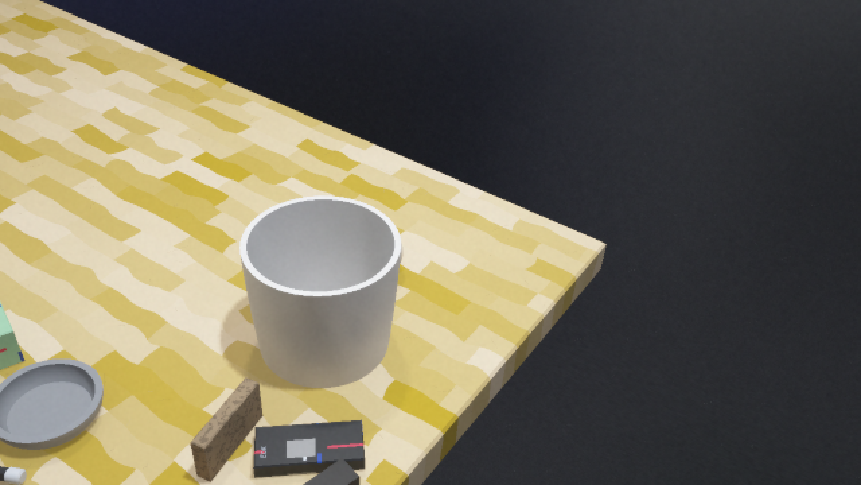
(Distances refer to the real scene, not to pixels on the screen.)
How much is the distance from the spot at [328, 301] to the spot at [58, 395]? 0.177 meters.
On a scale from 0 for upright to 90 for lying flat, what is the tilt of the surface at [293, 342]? 4 degrees.
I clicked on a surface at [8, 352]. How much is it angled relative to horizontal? 90 degrees.
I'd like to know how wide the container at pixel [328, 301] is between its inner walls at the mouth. 0.088 meters.
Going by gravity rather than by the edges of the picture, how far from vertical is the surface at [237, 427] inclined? 0 degrees.
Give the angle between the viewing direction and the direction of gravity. 52 degrees.
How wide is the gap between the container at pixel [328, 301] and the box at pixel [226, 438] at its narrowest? 0.027 meters.
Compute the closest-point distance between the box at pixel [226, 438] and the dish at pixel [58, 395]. 0.070 meters.
